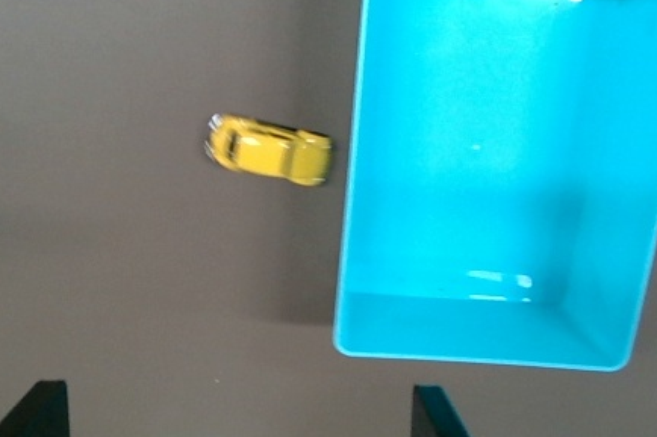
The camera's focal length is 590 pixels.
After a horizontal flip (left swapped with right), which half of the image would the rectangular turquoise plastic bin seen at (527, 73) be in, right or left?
left

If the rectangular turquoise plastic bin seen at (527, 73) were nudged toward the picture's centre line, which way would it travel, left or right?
left

